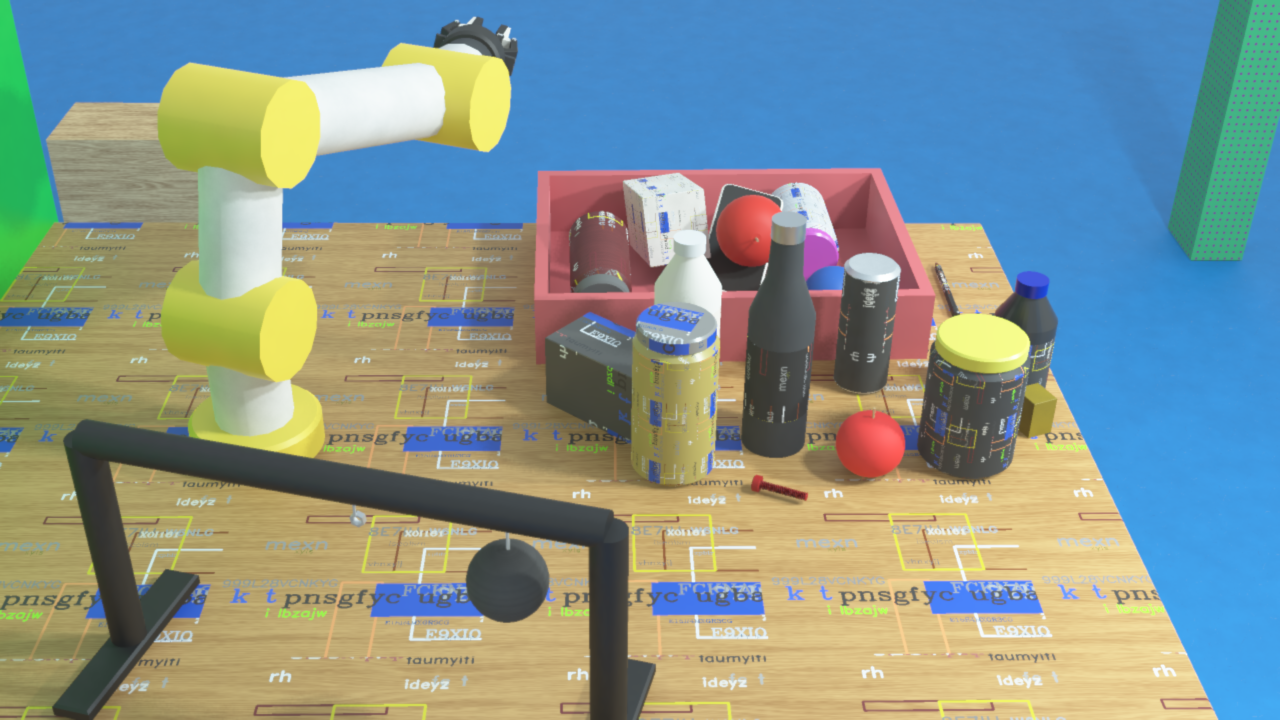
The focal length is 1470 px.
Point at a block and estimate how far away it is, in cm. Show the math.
Location: (1037, 411)
Opposite edges: (1033, 436), (1042, 387)
Apparent size = √((1042 - 1033)² + (436 - 387)²) = 50 px
True size ≈ 4.7 cm
Distance = focal length × true size / apparent size = 1470 × 4.7 / 50 = 138.2 cm
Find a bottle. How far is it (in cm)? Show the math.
Location: (779, 347)
Opposite edges: (747, 332), (813, 336)
Apparent size = √((813 - 747)² + (336 - 332)²) = 66 px
True size ≈ 5.8 cm
Distance = focal length × true size / apparent size = 1470 × 5.8 / 66 = 129.2 cm
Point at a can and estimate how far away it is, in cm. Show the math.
Location: (866, 323)
Opposite edges: (859, 394), (873, 253)
Apparent size = √((873 - 859)² + (394 - 253)²) = 142 px
True size ≈ 14.1 cm
Distance = focal length × true size / apparent size = 1470 × 14.1 / 142 = 146.0 cm
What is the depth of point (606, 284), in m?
1.467
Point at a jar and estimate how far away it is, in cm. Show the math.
Location: (674, 393)
Opposite edges: (674, 485), (676, 302)
Apparent size = √((676 - 674)² + (485 - 302)²) = 183 px
True size ≈ 16.4 cm
Distance = focal length × true size / apparent size = 1470 × 16.4 / 183 = 131.7 cm
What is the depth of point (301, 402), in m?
1.363
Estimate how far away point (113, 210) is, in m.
3.010
